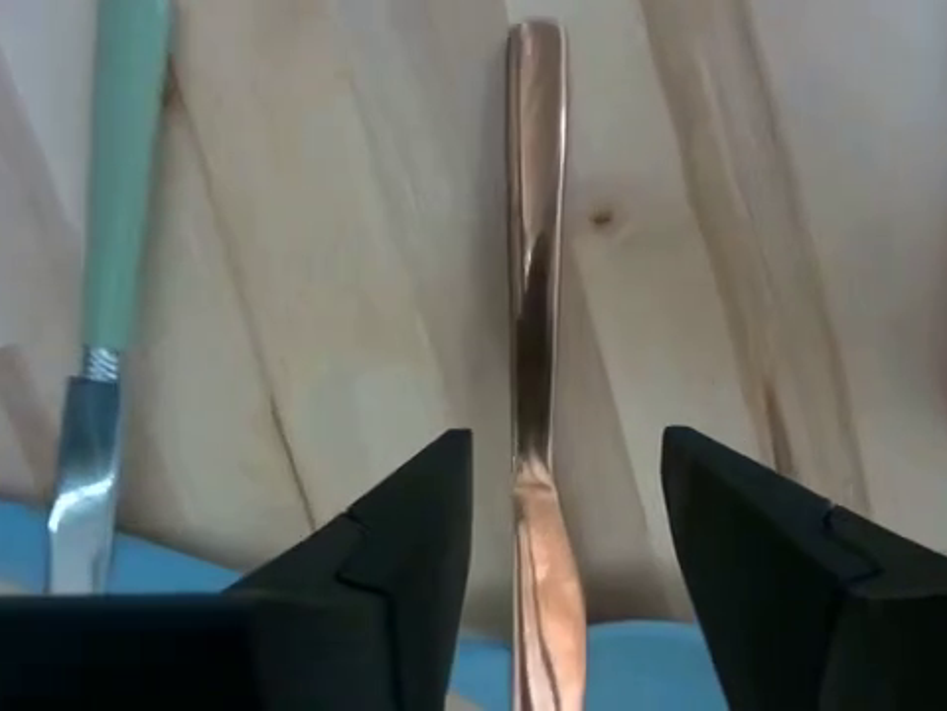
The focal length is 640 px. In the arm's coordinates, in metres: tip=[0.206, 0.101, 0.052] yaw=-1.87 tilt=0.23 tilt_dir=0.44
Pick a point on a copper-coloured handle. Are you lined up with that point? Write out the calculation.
Copper-coloured handle: at (533, 297)
Spot straight below the gripper: (597, 378)
Error right in the image: about -0.016 m
Error up in the image: about 0.021 m
Image right, in the arm's axes = (cos(yaw), sin(yaw)) = (cos(-1.87), sin(-1.87)) = (-0.295, -0.956)
Image up, in the arm's axes = (-sin(yaw), cos(yaw)) = (0.956, -0.295)
Move = error right * image right + error up * image up = -0.016 * (-0.295, -0.956) + 0.021 * (0.956, -0.295) = (0.025, 0.009) m
Target = tip + move = (0.206, 0.101) + (0.025, 0.009) = (0.231, 0.110) m
Distance to move = sqrt(0.025^2 + 0.009^2) = 0.027 m
Lined up (within 0.02 m)? 0.027 >= 0.02, so no
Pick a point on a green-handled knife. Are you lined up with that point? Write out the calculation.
Green-handled knife: at (105, 257)
Spot straight below the gripper: (597, 378)
Error right in the image: about -0.130 m
Error up in the image: about 0.031 m
Image right, in the arm's axes = (cos(yaw), sin(yaw)) = (cos(-1.87), sin(-1.87)) = (-0.295, -0.956)
Image up, in the arm's axes = (-sin(yaw), cos(yaw)) = (0.956, -0.295)
Move = error right * image right + error up * image up = -0.130 * (-0.295, -0.956) + 0.031 * (0.956, -0.295) = (0.068, 0.115) m
Target = tip + move = (0.206, 0.101) + (0.068, 0.115) = (0.274, 0.216) m
Distance to move = sqrt(0.068^2 + 0.115^2) = 0.134 m
Lined up (within 0.02 m)? 0.134 >= 0.02, so no
